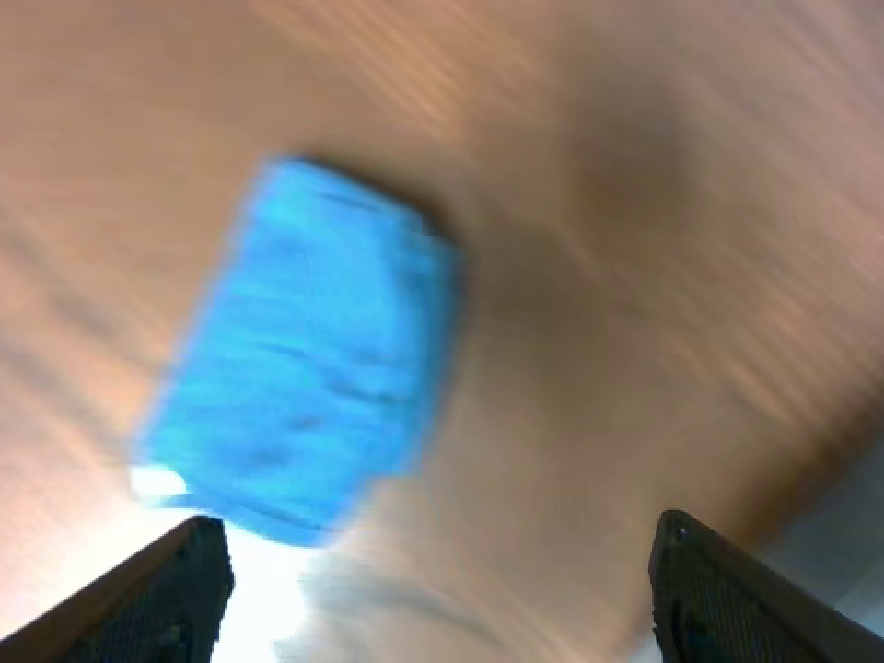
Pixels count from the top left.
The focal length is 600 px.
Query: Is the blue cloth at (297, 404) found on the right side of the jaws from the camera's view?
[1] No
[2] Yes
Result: 1
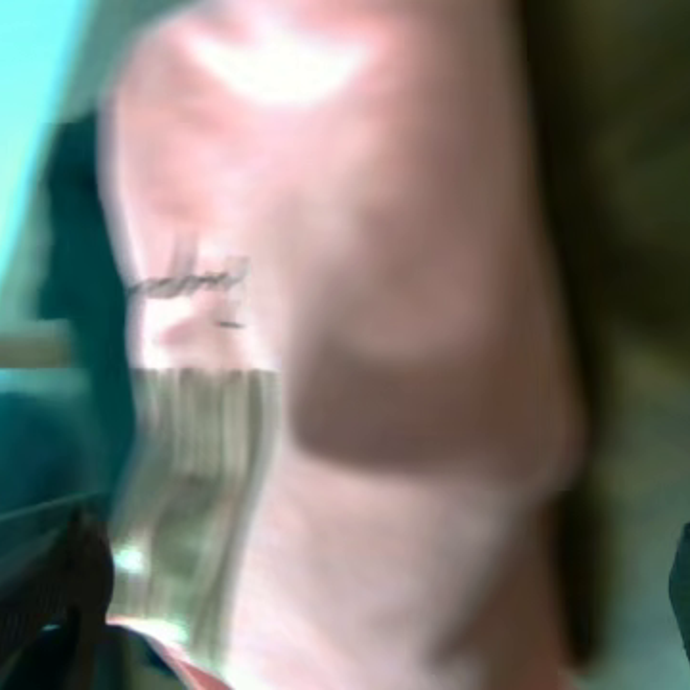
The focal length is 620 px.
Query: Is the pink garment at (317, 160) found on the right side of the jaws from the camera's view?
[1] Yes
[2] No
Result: 2
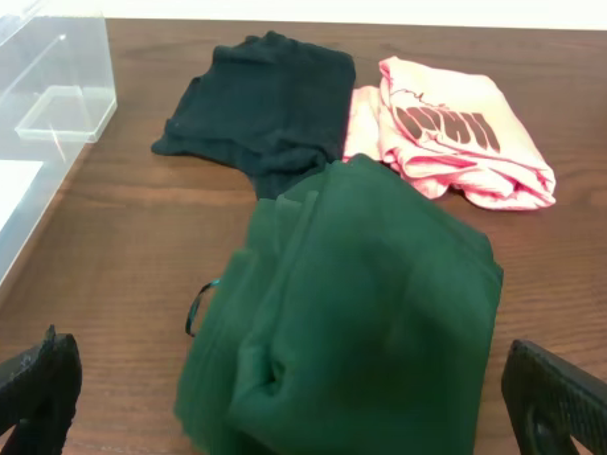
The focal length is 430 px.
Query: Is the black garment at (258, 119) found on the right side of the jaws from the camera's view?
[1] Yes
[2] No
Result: 2
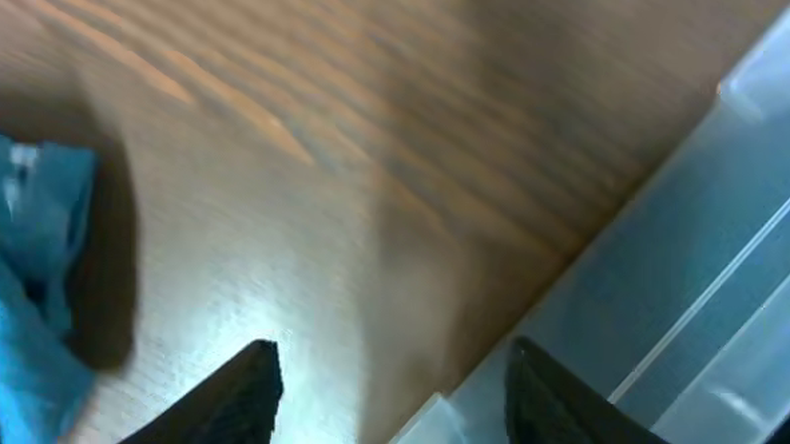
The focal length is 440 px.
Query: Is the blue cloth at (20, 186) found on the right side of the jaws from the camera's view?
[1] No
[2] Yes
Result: 1
